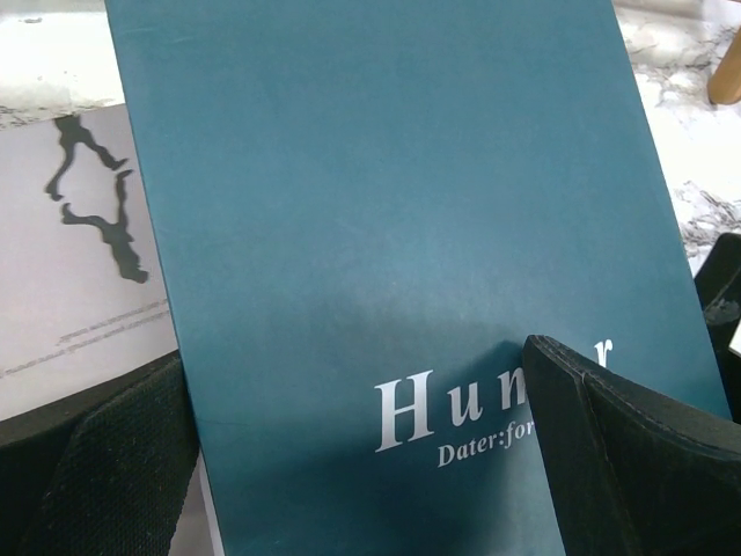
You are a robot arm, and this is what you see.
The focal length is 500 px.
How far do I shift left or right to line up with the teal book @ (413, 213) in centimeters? 1.3 right
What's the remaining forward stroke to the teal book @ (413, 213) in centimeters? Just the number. 2.8
